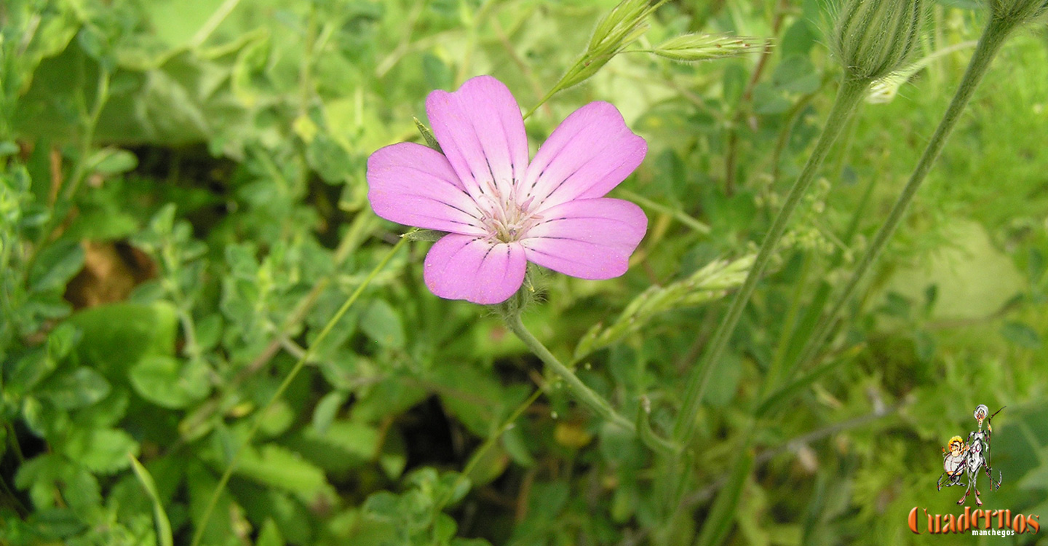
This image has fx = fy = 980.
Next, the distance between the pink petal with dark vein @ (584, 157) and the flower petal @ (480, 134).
0.6 inches.
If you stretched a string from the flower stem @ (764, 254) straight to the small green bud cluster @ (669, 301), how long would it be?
0.8 inches.
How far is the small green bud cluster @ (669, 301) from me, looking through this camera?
5.7 inches.
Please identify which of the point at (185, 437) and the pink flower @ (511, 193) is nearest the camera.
The pink flower @ (511, 193).
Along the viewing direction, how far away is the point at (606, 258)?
4.9 inches.
